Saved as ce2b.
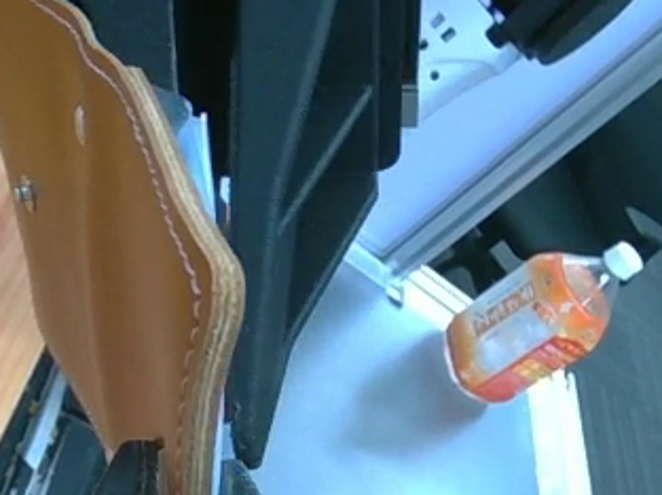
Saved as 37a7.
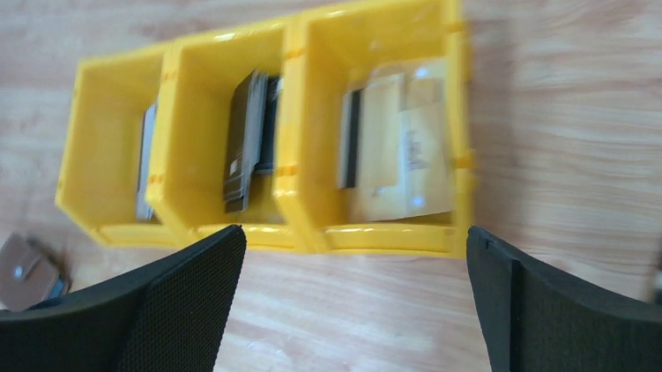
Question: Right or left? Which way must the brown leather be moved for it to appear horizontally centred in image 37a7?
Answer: right

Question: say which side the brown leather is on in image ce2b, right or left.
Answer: left

